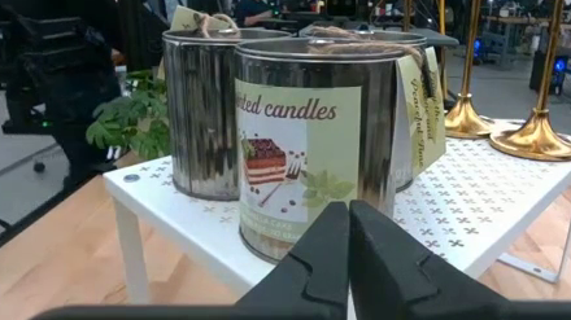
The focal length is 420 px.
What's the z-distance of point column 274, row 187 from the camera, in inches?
7
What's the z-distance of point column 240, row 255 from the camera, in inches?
8
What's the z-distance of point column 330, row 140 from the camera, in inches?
6
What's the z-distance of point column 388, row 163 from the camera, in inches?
7
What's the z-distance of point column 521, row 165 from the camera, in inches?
11
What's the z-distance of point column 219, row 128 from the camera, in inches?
9
